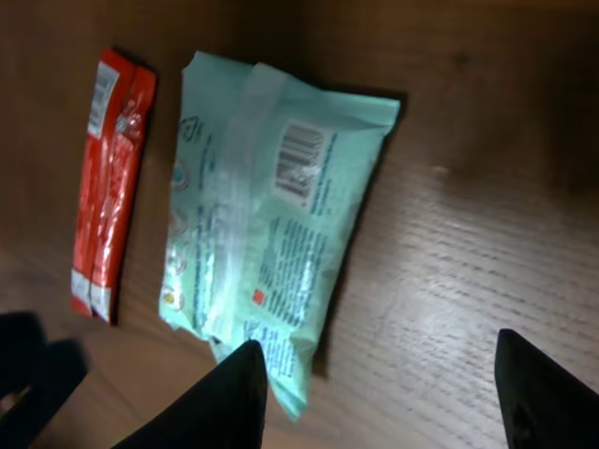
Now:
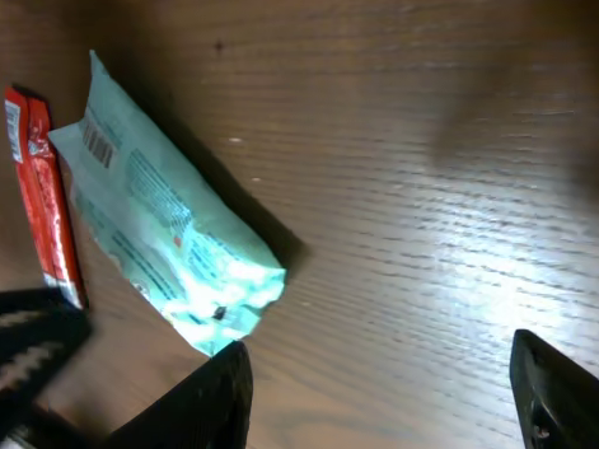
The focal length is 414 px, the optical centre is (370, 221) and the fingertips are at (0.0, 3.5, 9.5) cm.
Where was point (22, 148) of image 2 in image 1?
[106, 121]
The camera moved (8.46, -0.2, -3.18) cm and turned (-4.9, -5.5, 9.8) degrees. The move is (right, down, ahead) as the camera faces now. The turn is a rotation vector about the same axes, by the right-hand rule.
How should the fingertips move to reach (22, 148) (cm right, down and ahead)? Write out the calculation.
Same point in image 1: (106, 121)
Lens distortion: small
With the camera's turn undone = (106, 121) rotated by (4.9, 5.5, -9.8) degrees = (139, 131)
Shift in x = 139 - 22 = 117 px
Pixels from centre = 139 - 370 = -231 px
Depth = (focal length * move right - pixels from centre * move ahead) / shift = (414 * 8.46 - (-231) * (-3.18)) / 117 = (3502.44 - 734.58) / 117 = 2767.86 / 117 = 23.7 cm
Right of the camera ~ -20.2 cm
Down from the camera ~ -4.2 cm
Offset = (right, down, depth) - fingertips = (-20.2, -4.2, 23.7) - (0.0, 3.5, 9.5) = (-20.2, -7.7, 14.2) cm
Would closing now pinch that exact spot? no
